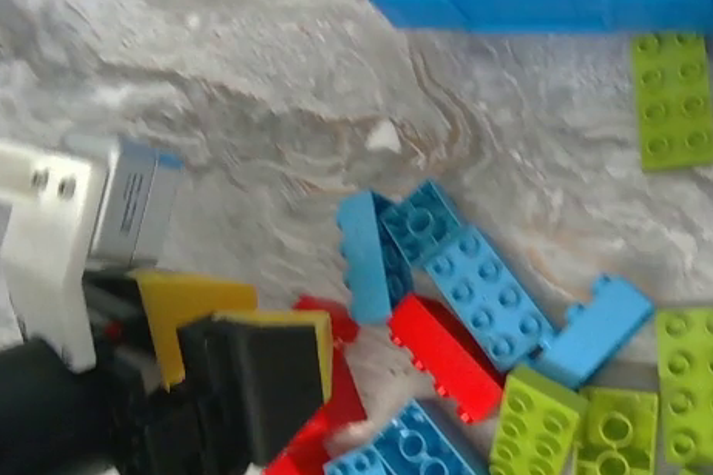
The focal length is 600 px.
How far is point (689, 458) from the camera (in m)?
0.24
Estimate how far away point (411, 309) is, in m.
0.28
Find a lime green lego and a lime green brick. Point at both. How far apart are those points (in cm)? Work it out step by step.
Lime green lego: pixel (676, 114), depth ≈ 26.4 cm
Lime green brick: pixel (702, 415), depth ≈ 24.4 cm
Gap in the image plane ≈ 12.8 cm
Depth gap = 26.4 - 24.4 = 2.0 cm
Total distance = √(gap in the image plane² + depth gap²) = √(12.8² + 2.0²) = 13.0 cm
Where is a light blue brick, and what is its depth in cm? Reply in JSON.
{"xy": [425, 452], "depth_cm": 27.4}
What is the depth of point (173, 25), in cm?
40.7
